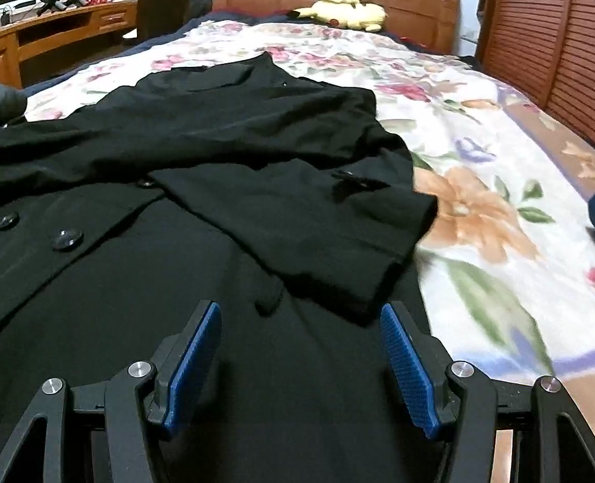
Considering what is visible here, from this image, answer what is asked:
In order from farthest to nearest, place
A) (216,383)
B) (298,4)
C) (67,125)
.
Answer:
(298,4), (67,125), (216,383)

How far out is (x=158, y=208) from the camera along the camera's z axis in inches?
7.77

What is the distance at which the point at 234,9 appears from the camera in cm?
155.6

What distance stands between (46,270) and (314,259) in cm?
14.7

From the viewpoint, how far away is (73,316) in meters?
0.133

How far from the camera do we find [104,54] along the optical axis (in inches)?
54.91

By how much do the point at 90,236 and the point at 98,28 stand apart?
1.847 m

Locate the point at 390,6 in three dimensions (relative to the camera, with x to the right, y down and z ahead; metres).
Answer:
(0.521, -1.308, 1.463)

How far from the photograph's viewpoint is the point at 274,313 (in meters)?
0.150

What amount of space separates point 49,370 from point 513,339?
0.805ft

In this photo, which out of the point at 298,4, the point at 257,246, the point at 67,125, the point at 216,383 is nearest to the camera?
the point at 216,383

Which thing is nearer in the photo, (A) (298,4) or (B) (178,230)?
(B) (178,230)

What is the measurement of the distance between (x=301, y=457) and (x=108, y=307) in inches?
4.33

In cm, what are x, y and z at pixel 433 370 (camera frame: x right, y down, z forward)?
(3.5, 3.4, 7.7)

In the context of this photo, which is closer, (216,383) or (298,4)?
(216,383)

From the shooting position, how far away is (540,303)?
0.181 meters

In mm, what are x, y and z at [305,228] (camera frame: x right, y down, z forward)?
(4, -7, 175)

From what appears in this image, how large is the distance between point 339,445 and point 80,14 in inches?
77.85

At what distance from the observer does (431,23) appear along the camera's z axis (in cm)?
148.0

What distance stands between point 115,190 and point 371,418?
0.677ft

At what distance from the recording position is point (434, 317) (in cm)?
17.2

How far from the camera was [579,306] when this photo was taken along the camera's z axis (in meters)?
0.179

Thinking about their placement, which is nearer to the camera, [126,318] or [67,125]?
[126,318]
